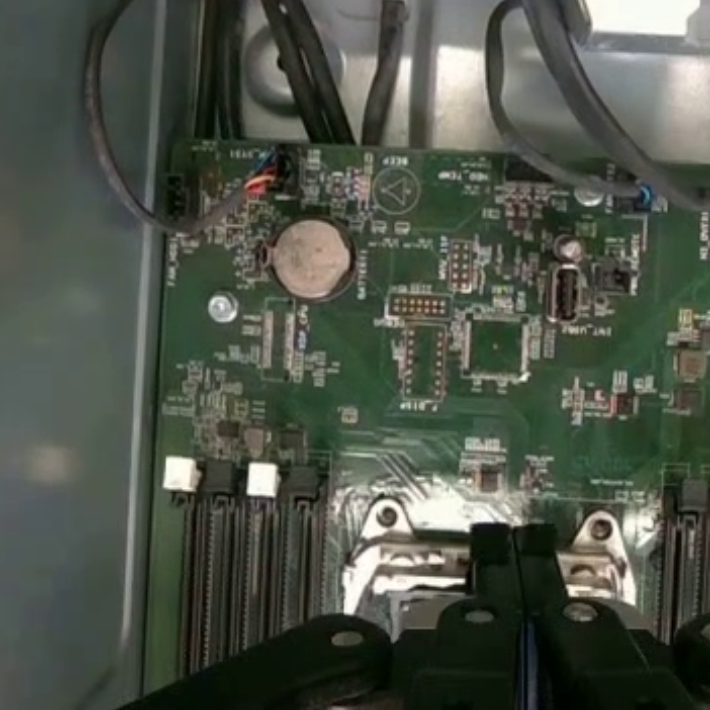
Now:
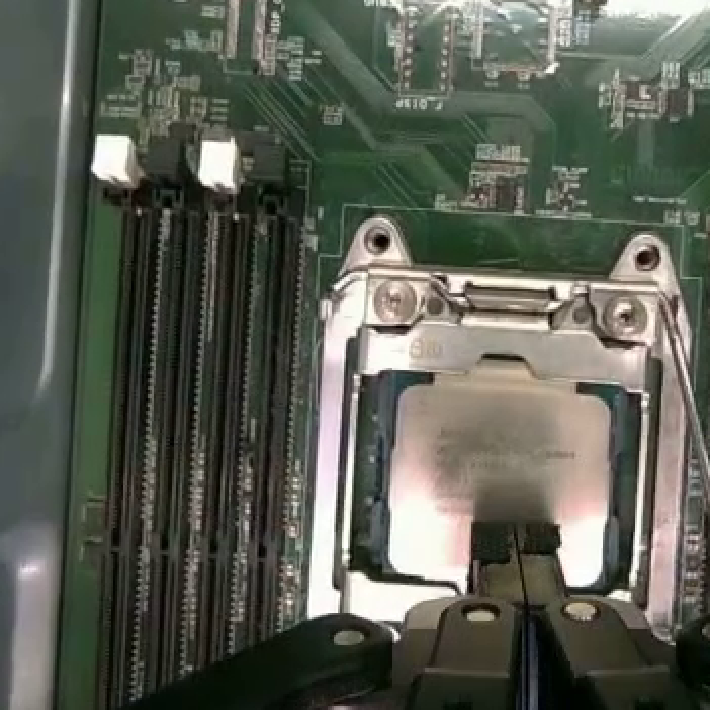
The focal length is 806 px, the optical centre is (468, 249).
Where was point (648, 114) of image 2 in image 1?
[602, 413]
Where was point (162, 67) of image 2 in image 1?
[212, 375]
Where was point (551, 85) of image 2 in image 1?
[523, 391]
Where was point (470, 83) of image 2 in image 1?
[459, 389]
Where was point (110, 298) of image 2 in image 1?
[173, 564]
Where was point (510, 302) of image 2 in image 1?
hidden
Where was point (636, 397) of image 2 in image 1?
hidden
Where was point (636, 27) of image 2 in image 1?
[591, 343]
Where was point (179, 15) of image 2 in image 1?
[224, 333]
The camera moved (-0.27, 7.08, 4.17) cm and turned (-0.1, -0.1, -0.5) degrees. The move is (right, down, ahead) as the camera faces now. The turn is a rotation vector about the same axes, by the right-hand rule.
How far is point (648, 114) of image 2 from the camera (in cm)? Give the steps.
In image 1: (602, 413)
Lens distortion: small
Without the rotation = (602, 413) rotated by (0.1, 0.1, 0.5) degrees = (602, 413)
Disparity in y = 413 - 114 = 299 px
Pixels from centre = 413 - 249 = 164 px
Depth = (focal length * move down - pixels from centre * move ahead) / disparity = (806 * 7.08 - 164 * 4.17) / 299 = (5706.48 - 683.88) / 299 = 5022.6 / 299 = 16.8 cm
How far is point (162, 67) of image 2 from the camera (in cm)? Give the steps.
In image 1: (212, 375)
Lens distortion: small
Without the rotation = (212, 375) rotated by (0.1, 0.1, 0.5) degrees = (213, 371)
Disparity in y = 371 - 67 = 304 px
Pixels from centre = 371 - 249 = 122 px
Depth = (focal length * move down - pixels from centre * move ahead) / disparity = (806 * 7.08 - 122 * 4.17) / 304 = (5706.48 - 508.74) / 304 = 5197.74 / 304 = 17.1 cm
